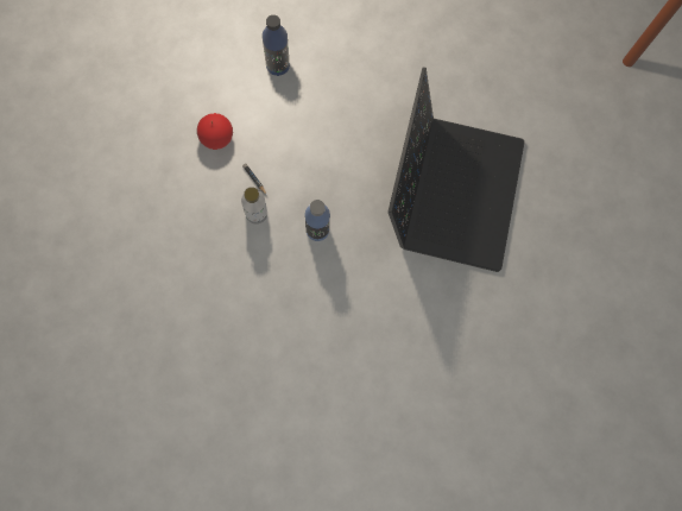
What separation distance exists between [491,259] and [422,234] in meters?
0.154

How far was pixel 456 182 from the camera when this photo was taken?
4.812 ft

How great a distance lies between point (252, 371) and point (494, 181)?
2.173 ft

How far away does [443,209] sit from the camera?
144.8 cm

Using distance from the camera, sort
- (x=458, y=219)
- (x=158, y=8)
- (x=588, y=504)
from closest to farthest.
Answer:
(x=588, y=504) < (x=458, y=219) < (x=158, y=8)

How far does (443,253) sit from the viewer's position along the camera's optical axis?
1421 millimetres

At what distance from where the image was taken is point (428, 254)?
142.5 cm

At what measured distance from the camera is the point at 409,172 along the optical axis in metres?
1.340

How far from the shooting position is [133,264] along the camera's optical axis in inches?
55.33

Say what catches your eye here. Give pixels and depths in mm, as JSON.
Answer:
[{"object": "laptop", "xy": [454, 188], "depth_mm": 1463}, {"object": "bottle", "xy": [254, 206], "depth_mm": 1353}]

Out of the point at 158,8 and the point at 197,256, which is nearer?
the point at 197,256

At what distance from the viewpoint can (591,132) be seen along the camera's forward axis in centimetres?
152.5

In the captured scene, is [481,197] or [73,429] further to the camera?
[481,197]

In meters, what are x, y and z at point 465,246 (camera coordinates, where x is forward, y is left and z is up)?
(1.427, -0.264, 0.019)

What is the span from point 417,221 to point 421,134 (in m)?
0.184

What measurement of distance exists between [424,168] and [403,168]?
20.9 centimetres

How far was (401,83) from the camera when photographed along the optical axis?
60.88 inches

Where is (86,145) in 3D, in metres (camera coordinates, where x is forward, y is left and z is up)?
(1.479, 0.569, 0.245)
